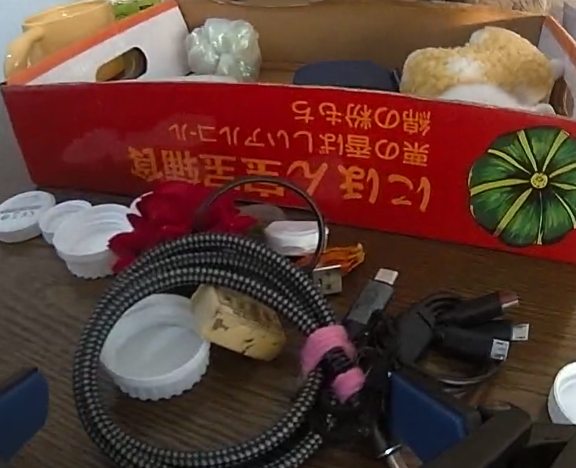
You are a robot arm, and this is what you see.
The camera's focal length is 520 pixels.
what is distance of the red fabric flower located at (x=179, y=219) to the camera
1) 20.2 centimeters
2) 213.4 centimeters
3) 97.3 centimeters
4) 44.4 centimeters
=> 1
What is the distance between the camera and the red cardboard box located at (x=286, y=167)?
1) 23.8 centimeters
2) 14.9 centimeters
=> 1
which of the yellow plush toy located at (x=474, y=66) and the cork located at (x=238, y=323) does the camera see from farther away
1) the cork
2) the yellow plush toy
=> 2
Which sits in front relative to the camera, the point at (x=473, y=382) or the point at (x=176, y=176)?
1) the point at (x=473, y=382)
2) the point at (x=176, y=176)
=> 1
